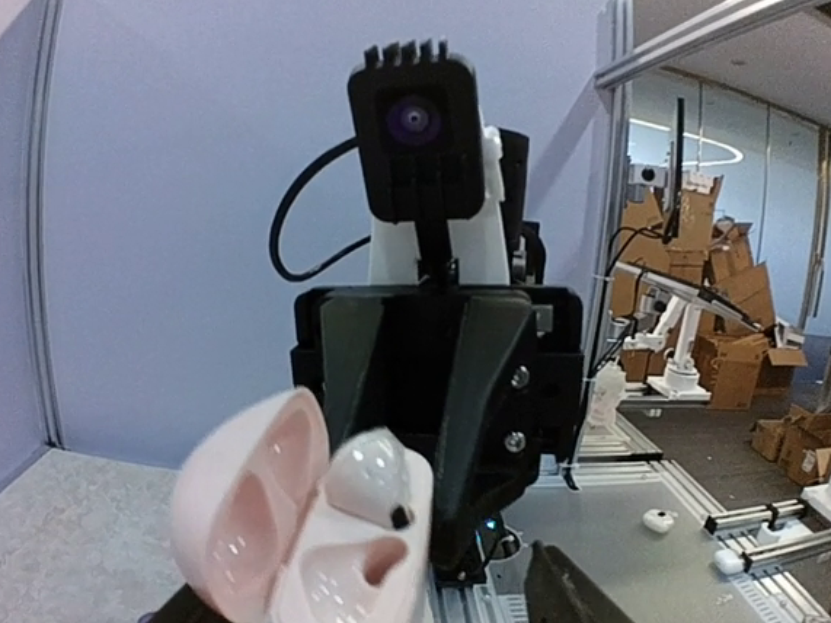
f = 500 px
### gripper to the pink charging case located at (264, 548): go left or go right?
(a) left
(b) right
(a)

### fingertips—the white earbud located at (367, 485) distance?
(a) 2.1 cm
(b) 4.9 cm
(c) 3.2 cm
(c)

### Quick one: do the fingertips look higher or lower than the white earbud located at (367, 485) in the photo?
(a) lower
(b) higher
(a)

